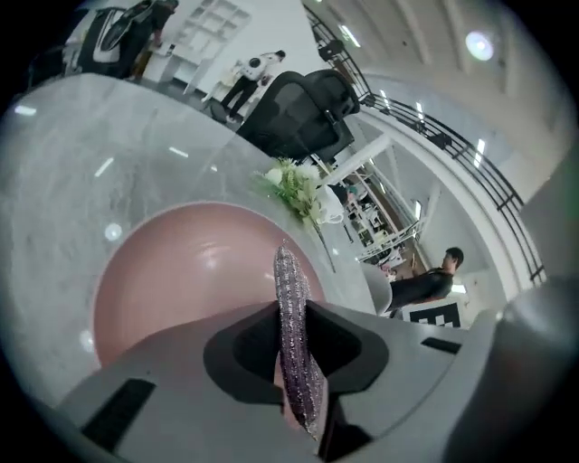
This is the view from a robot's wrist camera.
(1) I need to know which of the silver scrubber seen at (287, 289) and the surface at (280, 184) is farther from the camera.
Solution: surface at (280, 184)
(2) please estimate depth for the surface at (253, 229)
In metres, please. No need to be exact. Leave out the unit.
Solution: 0.19
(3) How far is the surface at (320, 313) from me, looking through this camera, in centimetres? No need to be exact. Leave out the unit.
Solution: 8
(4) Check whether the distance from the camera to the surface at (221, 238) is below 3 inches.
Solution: No.
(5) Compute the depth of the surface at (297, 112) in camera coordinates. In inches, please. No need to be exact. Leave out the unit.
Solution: 19
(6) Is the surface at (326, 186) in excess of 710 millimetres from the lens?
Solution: No.
